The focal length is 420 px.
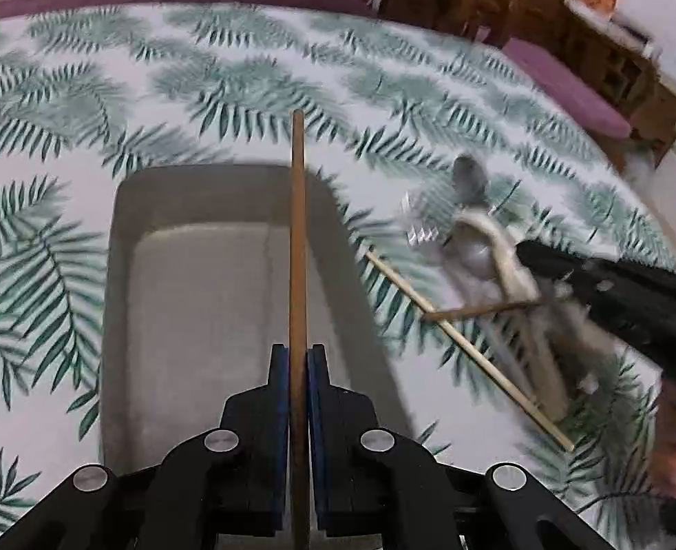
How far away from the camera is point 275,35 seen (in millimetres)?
498

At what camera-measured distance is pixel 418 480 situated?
68 mm

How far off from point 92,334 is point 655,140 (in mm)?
2002

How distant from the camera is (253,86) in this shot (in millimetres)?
398

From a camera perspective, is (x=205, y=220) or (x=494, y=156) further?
(x=494, y=156)

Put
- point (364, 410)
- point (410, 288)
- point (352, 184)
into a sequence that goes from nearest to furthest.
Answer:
point (364, 410) → point (410, 288) → point (352, 184)

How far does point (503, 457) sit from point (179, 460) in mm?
214

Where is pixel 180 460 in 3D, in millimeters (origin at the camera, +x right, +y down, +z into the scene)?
(-28, 35, 69)

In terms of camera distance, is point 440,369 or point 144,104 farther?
point 144,104

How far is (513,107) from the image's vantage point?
21.63 inches

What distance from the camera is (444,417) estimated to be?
0.231 m

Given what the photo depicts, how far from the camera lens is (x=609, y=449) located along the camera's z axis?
0.241m

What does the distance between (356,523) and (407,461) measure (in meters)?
0.015

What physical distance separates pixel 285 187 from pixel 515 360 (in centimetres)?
19.2

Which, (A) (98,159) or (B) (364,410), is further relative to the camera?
(A) (98,159)

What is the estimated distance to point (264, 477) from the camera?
0.232ft

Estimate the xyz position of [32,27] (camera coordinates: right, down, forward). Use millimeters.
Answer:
(-424, -346, 404)

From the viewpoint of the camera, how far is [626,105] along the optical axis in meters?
1.093

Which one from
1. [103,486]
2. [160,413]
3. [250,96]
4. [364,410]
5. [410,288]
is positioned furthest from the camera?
[250,96]

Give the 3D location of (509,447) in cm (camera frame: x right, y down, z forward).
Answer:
(10.5, 10.4, 22.7)

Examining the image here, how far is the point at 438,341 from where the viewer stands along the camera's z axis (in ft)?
0.863

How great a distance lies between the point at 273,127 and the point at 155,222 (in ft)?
0.527

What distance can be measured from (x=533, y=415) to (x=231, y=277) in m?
0.212
